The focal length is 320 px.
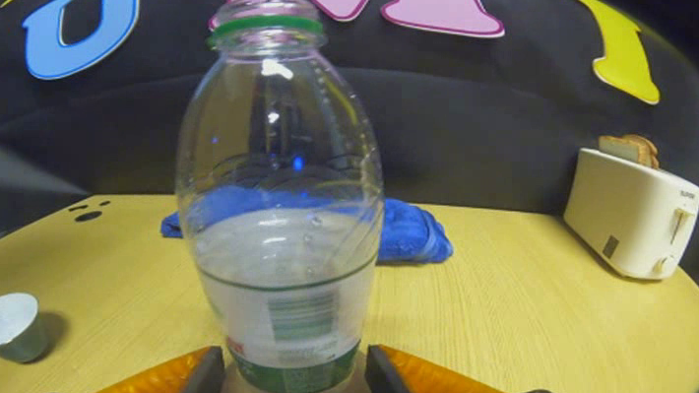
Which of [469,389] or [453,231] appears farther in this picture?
[453,231]

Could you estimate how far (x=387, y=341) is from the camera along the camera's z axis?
20.3 centimetres

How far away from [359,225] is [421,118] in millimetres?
394

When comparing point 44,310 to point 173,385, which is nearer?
point 173,385

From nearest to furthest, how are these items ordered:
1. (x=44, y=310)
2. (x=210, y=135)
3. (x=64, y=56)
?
(x=210, y=135) < (x=44, y=310) < (x=64, y=56)

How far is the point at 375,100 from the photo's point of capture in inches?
17.12

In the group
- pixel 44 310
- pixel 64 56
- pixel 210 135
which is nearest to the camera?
pixel 210 135

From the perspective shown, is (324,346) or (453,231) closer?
(324,346)

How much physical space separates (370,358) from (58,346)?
244 millimetres

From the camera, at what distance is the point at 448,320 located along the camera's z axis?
0.747 feet

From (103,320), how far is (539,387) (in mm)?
349

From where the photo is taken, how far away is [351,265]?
9.7 cm

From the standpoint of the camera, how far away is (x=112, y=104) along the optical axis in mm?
393

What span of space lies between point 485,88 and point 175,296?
50.0 cm

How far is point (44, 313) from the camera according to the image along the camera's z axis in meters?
0.17

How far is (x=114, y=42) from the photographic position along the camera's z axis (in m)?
0.34

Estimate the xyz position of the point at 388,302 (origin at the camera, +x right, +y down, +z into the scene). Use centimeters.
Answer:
(3.6, 10.1, 25.2)

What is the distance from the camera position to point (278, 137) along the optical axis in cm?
8.0

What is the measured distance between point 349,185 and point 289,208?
19 millimetres

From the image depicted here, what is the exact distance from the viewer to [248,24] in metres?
0.07

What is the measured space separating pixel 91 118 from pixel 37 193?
8.20 inches

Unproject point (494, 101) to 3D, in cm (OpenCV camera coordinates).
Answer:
(22.7, -16.9, 42.8)

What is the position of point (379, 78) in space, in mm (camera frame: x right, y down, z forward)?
(48, -191, 418)
